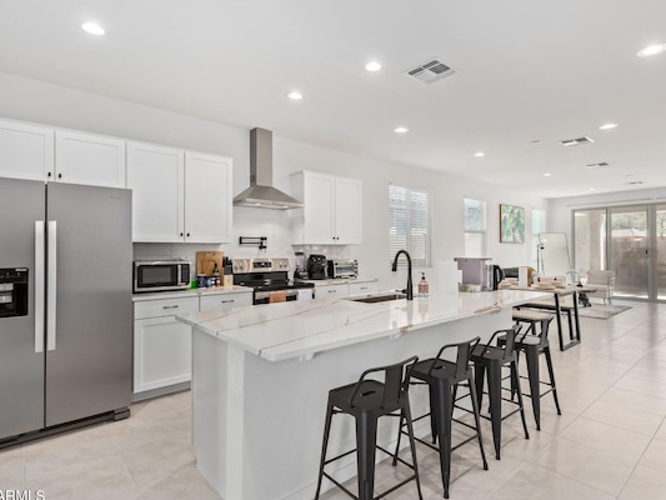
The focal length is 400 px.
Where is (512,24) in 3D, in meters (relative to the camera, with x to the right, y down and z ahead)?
(1.14, -1.43, 2.46)

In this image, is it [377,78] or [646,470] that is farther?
[377,78]

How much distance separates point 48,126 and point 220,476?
9.96 ft

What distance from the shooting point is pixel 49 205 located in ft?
9.60

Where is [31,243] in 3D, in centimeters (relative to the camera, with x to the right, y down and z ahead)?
(-206, -5, 285)

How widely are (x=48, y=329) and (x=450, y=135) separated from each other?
4.47m

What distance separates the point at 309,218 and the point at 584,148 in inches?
157

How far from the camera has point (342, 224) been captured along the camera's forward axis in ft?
17.9

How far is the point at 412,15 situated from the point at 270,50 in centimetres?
106

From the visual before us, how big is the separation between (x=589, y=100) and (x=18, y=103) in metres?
5.09

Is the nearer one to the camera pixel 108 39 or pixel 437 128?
pixel 108 39

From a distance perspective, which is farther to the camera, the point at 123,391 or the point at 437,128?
the point at 437,128

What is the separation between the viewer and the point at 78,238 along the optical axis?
305 centimetres

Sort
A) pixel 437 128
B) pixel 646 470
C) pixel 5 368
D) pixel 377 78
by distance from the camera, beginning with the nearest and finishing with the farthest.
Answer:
pixel 646 470 → pixel 5 368 → pixel 377 78 → pixel 437 128

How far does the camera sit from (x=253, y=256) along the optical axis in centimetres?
485

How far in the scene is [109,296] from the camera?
10.4ft

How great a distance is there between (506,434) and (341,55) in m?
2.99

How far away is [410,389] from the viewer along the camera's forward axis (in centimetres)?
273

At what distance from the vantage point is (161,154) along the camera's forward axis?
154 inches

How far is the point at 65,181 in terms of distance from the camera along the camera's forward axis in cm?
344

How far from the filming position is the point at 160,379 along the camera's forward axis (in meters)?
3.64

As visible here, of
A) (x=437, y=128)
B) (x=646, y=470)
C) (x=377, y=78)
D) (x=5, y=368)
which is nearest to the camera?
(x=646, y=470)

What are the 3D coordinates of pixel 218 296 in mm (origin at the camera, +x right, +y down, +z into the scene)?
(-1105, 455, 3922)
